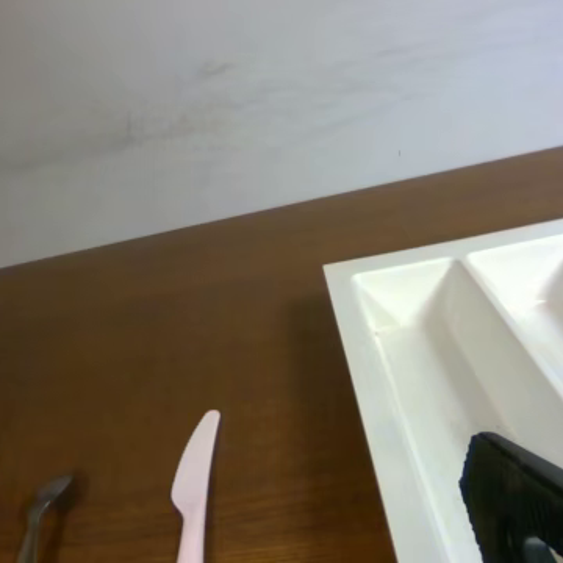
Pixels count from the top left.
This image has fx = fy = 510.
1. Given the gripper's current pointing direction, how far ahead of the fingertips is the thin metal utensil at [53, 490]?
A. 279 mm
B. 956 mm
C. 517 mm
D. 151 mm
D. 151 mm
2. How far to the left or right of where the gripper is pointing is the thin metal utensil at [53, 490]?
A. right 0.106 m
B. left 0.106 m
B. left 0.106 m
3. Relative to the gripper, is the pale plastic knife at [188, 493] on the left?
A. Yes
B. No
A. Yes
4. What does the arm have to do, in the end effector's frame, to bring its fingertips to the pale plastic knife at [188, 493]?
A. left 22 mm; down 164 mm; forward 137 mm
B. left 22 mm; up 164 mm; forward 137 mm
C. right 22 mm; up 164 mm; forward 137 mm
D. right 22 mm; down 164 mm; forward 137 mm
A. left 22 mm; down 164 mm; forward 137 mm
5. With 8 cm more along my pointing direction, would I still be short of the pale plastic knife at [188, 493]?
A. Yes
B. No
A. Yes
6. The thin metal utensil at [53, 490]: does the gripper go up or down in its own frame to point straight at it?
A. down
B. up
A. down
